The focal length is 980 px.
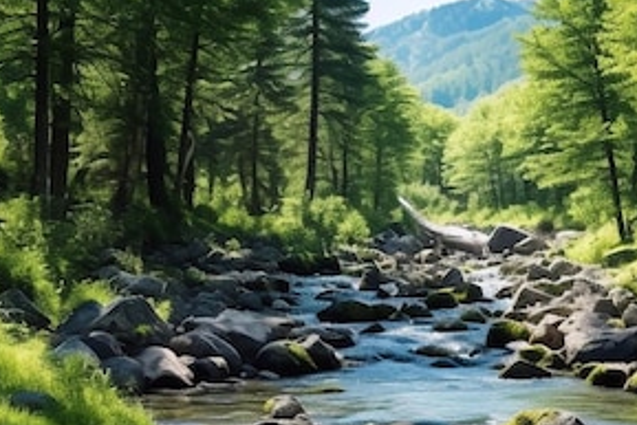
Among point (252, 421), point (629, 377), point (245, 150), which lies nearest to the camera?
point (252, 421)

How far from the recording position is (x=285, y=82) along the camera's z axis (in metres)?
46.2

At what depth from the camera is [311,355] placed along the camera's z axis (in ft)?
60.9

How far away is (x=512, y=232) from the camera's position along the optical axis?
175ft

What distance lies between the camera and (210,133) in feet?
143

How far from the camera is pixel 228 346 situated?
17768 millimetres

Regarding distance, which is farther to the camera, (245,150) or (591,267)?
(245,150)

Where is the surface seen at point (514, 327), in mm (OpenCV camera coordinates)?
(4355, 2544, 21368)

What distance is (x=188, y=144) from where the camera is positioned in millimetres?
32519

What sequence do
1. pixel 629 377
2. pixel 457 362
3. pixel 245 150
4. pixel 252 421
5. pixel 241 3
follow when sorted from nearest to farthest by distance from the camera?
1. pixel 252 421
2. pixel 629 377
3. pixel 457 362
4. pixel 241 3
5. pixel 245 150

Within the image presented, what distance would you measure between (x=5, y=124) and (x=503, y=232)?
2994 centimetres

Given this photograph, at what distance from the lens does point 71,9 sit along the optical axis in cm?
1897

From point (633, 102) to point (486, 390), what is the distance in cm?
2103

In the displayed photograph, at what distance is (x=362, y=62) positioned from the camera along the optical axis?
49682mm

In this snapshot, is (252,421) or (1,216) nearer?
(252,421)

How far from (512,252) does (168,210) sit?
81.3 ft

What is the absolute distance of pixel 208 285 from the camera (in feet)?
79.5

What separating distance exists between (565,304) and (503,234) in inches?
1200

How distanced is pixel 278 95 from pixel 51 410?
114ft

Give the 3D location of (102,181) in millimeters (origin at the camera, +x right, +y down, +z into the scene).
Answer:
(-6449, -905, 29800)

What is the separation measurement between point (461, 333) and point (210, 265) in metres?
8.37

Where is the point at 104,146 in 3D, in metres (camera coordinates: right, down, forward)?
(-6.19, -1.90, 28.95)
